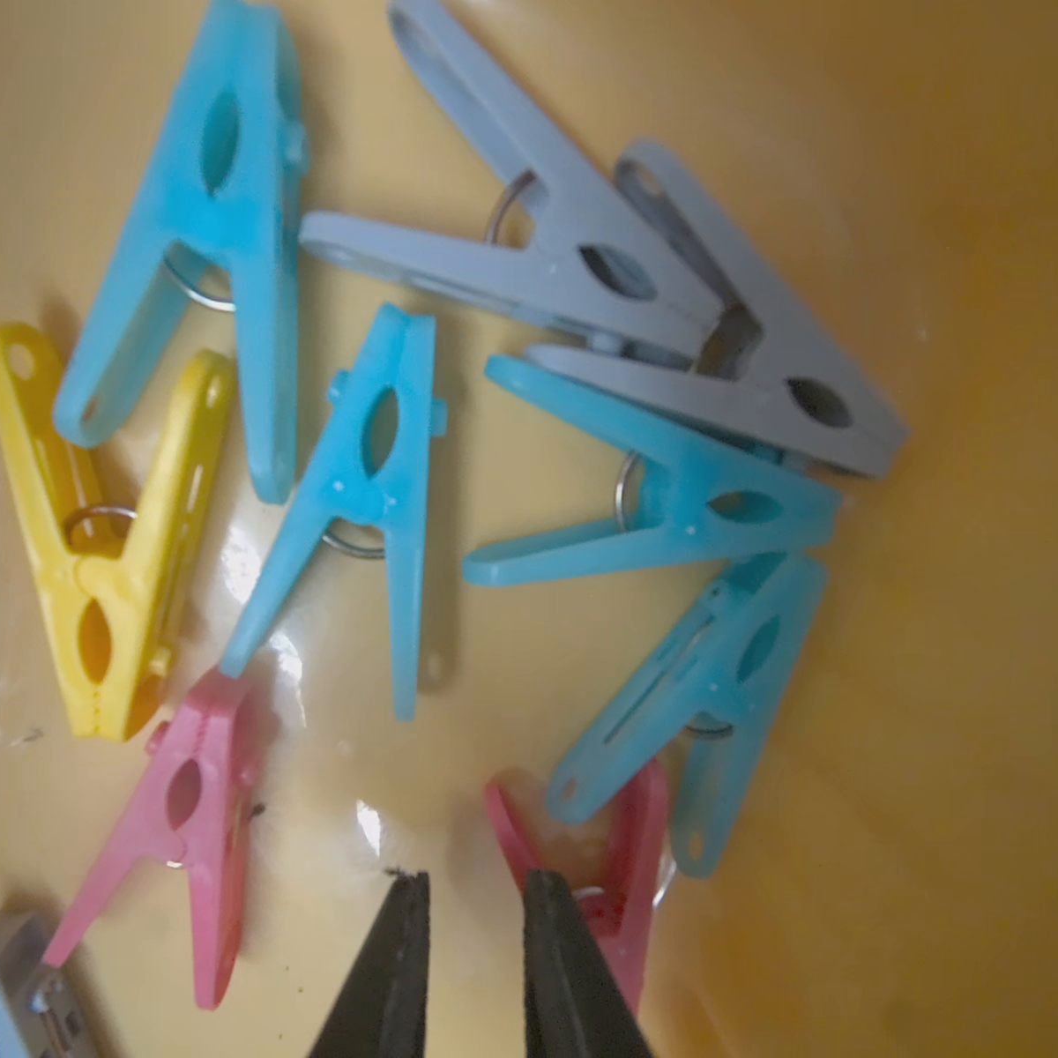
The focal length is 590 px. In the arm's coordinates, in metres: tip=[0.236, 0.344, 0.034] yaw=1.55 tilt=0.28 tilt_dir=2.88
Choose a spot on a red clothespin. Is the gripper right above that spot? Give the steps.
Red clothespin: at (640, 844)
Where the gripper would land: (475, 842)
Gap right in the picture: about 0.028 m
Gap up in the picture: about 0.003 m
Picture right, in the arm's axes = (cos(yaw), sin(yaw)) = (cos(1.55), sin(1.55)) = (0.021, 1.000)
Picture up, in the arm's axes = (-sin(yaw), cos(yaw)) = (-1.000, 0.021)
Move = gap right * picture right + gap up * picture up = 0.028 * (0.021, 1.000) + 0.003 * (-1.000, 0.021) = (-0.002, 0.028) m
New position = tip + move = (0.236, 0.344) + (-0.002, 0.028) = (0.234, 0.372) m
Distance to move = sqrt((-0.002)^2 + 0.028^2) = 0.028 m
Lined up (within 0.02 m)? 0.028 >= 0.02, so no
